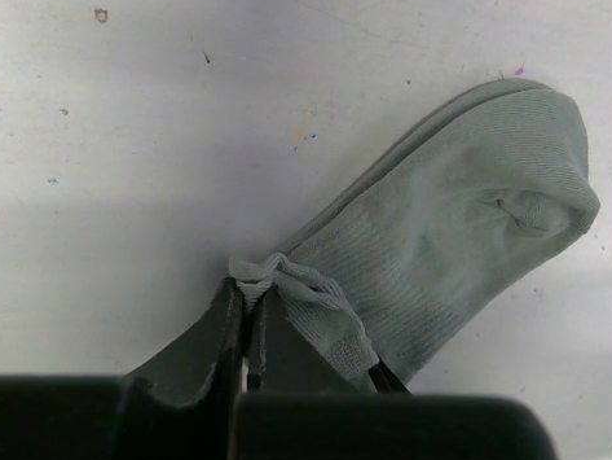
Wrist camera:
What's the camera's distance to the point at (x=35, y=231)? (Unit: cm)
The camera is 12.2 cm from the point at (x=35, y=231).
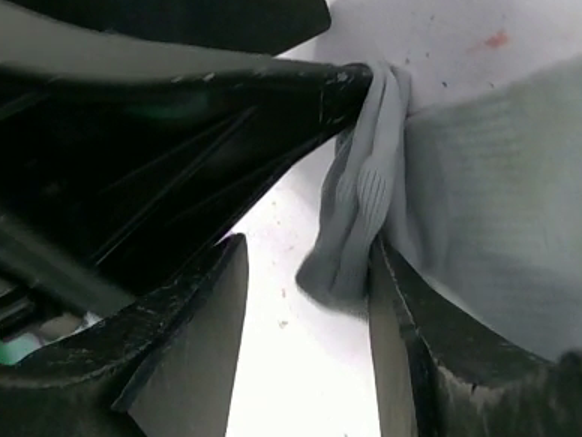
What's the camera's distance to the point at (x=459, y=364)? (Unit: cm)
The camera is 7.2 cm from the point at (x=459, y=364).
